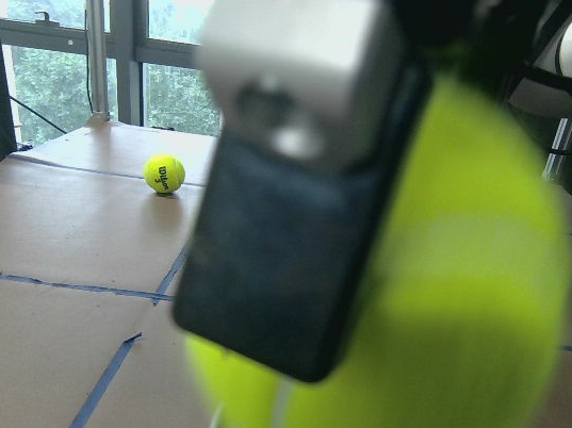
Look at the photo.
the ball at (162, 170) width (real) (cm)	6.7
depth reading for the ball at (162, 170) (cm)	82.7
